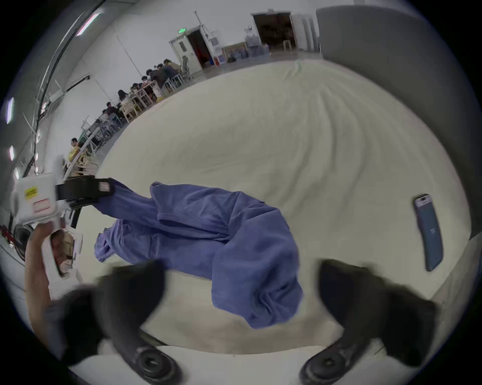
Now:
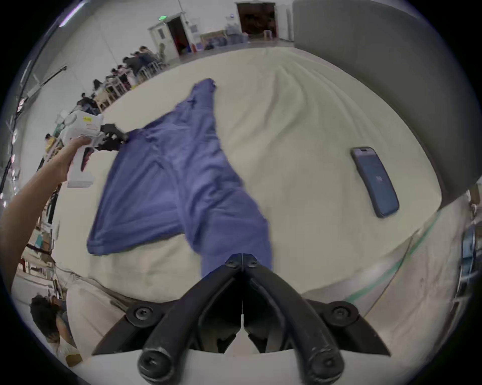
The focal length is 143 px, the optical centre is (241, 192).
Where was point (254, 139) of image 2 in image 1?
[325, 189]
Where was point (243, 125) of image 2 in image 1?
[309, 169]
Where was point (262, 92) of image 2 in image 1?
[318, 120]
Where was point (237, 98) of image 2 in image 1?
[292, 127]
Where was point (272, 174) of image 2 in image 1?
[346, 236]
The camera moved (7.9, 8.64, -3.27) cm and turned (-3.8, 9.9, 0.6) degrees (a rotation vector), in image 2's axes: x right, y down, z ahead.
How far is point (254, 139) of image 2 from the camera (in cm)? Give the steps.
In image 1: (325, 189)
Lens distortion: too large to triangulate
Depth: about 27.8 cm
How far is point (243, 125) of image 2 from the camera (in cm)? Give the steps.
In image 1: (309, 169)
Lens distortion: too large to triangulate
Depth: about 29.8 cm
